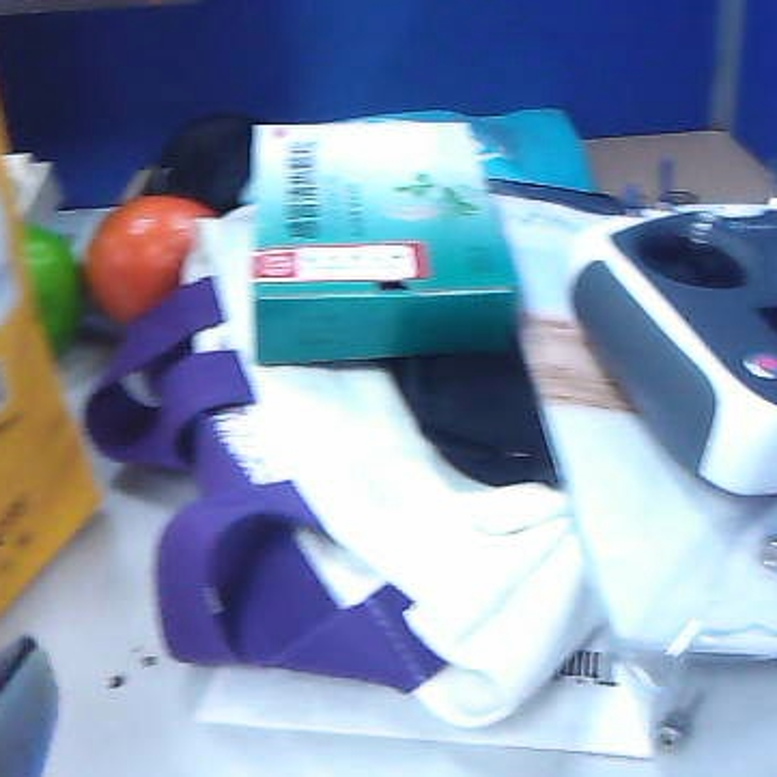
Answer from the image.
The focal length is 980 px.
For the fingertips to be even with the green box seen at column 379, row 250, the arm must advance 28.5 cm.
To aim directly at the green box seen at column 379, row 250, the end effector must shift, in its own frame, down.
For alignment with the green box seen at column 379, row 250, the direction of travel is left.
